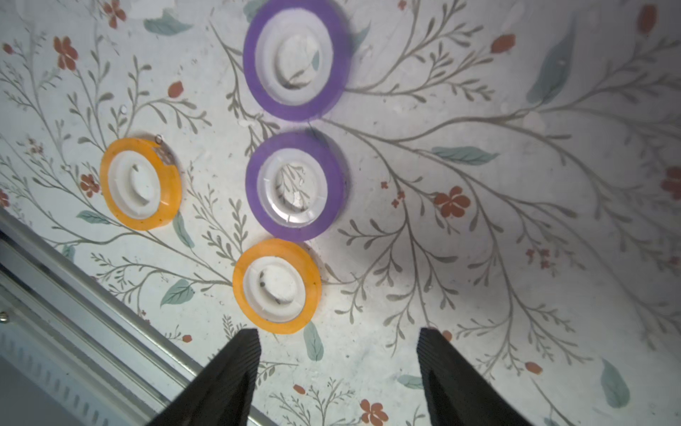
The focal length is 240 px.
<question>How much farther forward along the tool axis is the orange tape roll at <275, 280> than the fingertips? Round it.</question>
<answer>0.05 m.</answer>
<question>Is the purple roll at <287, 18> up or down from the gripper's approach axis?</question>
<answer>Up.</answer>
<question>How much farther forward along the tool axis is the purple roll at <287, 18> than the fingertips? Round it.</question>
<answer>0.08 m.</answer>
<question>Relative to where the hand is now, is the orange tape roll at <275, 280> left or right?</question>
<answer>Left.</answer>
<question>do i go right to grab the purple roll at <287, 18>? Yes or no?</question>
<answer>No.</answer>
